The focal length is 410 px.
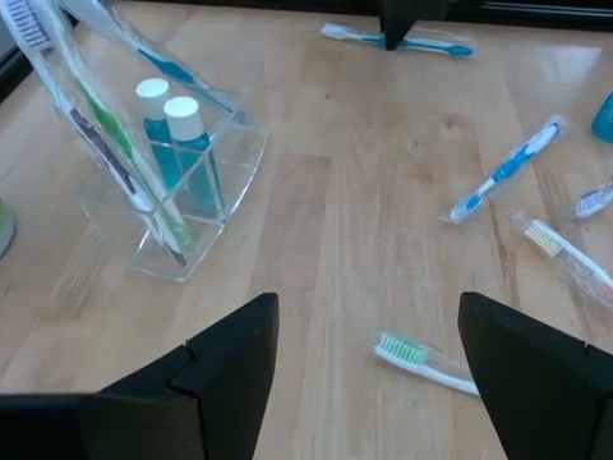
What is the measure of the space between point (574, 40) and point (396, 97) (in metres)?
0.275

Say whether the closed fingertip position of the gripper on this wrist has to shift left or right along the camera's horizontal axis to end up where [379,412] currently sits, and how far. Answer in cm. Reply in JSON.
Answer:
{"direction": "right", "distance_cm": 2.8}

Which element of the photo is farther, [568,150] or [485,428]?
[568,150]

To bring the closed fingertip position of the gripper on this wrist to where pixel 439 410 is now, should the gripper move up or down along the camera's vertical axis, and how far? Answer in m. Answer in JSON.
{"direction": "down", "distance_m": 0.088}

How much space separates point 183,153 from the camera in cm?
28.6

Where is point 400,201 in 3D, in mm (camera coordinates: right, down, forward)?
(80, -24, 347)

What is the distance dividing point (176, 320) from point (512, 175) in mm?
305

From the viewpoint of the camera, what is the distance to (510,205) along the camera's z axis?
34.1cm

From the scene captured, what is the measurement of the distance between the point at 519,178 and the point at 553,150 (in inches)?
2.32

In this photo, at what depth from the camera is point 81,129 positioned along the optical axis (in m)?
0.243

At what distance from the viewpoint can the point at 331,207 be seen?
13.53 inches

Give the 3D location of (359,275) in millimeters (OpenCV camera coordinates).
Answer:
(39, 33, 303)

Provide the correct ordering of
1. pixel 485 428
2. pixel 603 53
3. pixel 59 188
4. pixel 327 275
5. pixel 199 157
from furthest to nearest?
pixel 603 53
pixel 59 188
pixel 327 275
pixel 199 157
pixel 485 428

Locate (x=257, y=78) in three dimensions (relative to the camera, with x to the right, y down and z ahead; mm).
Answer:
(-54, -167, 461)

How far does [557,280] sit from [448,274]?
3.16 inches

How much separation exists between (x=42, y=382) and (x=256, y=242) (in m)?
0.163

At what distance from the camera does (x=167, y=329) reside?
11.06 inches

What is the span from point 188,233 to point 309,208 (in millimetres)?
97

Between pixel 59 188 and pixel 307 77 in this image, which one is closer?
pixel 59 188

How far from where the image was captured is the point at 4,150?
396 mm

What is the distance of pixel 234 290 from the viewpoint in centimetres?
29.8

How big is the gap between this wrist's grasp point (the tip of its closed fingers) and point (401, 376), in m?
0.170

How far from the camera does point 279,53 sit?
495 millimetres

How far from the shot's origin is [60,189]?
363 mm

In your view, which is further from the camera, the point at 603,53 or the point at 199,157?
the point at 603,53

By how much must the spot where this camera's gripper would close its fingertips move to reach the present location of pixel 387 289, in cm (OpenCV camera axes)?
(4.2, 2.3, 18.6)

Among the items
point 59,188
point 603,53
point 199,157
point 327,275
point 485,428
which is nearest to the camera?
point 485,428
